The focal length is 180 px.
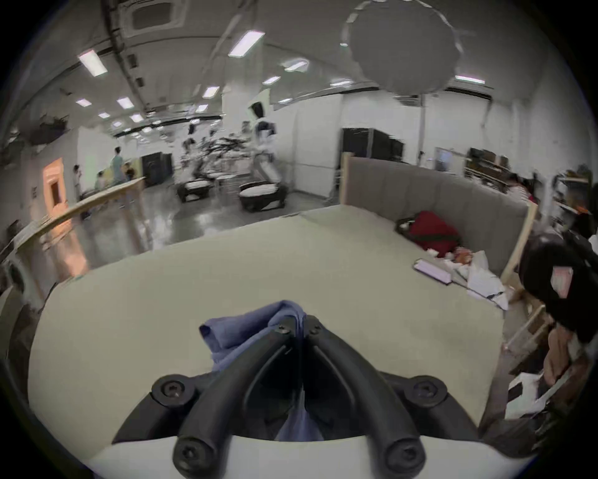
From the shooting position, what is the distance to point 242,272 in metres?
0.555

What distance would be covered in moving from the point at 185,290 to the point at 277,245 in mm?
393

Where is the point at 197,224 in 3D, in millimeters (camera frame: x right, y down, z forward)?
(-1355, -214, 2120)

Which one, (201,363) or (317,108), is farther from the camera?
(317,108)

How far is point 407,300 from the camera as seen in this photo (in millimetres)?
436

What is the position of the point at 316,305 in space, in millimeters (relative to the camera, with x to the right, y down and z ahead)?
(46, 170, 438)

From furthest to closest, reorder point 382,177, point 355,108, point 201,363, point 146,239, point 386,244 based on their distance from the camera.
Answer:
point 355,108 > point 146,239 > point 382,177 > point 386,244 > point 201,363

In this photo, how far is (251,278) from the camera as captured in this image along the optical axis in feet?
1.739

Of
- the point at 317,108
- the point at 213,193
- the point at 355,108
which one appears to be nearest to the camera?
the point at 317,108

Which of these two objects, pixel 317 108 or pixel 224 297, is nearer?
pixel 224 297

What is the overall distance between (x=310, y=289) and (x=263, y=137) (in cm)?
210.6

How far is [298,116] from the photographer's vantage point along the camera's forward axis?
271.8 cm

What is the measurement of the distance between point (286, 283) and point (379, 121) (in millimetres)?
7228

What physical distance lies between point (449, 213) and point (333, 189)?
224.9cm

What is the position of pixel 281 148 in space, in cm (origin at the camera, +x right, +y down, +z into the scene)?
(-36.5, -191.1, 337.0)

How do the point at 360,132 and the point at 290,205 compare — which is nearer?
the point at 290,205

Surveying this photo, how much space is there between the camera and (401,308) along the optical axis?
41.1cm

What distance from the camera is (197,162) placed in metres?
2.841

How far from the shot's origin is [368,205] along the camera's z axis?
3.456 ft

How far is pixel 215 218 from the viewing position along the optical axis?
7.434 ft

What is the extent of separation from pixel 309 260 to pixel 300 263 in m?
0.038

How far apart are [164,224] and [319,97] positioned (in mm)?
3137

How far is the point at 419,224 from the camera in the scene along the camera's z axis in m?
0.715
